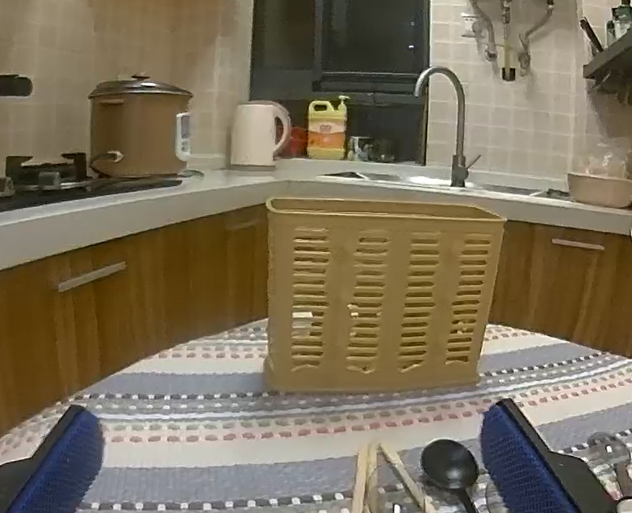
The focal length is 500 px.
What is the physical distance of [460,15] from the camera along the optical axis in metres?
1.612

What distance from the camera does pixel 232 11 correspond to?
1.677 meters

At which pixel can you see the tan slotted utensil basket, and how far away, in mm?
(383, 294), 374 mm

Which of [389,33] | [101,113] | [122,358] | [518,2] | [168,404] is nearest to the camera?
[168,404]

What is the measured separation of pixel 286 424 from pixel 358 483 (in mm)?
80

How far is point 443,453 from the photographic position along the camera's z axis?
0.294 m

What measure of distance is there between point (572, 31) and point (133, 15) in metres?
1.501

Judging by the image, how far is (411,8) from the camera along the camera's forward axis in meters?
1.701

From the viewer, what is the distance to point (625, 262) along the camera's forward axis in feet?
3.595

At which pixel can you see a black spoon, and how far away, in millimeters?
[456, 491], 268 millimeters

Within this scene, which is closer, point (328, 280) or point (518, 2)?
point (328, 280)

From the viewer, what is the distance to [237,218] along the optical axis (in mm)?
1069

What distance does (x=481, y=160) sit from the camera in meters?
1.700

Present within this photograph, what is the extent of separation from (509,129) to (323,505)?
1.651 meters

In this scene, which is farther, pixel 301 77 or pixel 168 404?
pixel 301 77

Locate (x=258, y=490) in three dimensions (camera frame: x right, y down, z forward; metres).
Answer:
(-0.033, 0.139, 0.275)

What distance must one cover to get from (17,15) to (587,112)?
1673mm

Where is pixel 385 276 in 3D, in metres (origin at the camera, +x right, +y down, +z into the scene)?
(0.052, 0.014, 0.370)

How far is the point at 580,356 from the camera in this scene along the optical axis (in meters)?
0.467
